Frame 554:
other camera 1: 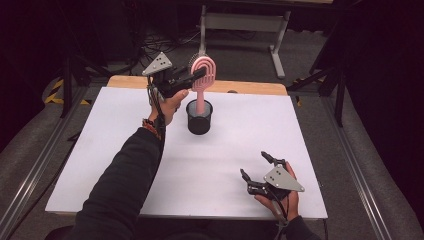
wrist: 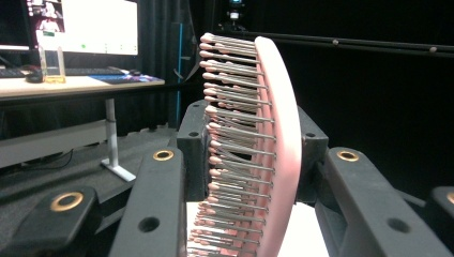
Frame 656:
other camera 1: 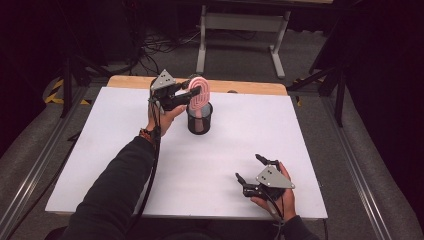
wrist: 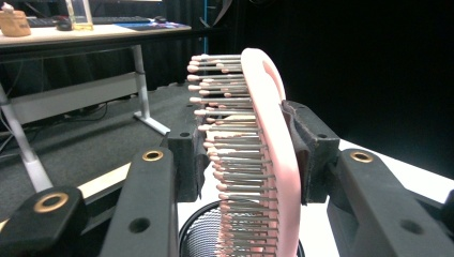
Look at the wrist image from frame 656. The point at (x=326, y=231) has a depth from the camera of 0.29m.
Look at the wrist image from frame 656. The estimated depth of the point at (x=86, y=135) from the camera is 1.61m.
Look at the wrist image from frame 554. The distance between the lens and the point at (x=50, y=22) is 1.21m.
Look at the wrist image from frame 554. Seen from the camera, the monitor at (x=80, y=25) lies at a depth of 1.31m.
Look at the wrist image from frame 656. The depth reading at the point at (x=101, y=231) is 0.06m.
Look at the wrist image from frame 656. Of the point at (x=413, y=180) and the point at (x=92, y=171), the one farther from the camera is the point at (x=92, y=171).
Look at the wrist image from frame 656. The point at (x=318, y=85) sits 1.14m from the camera.
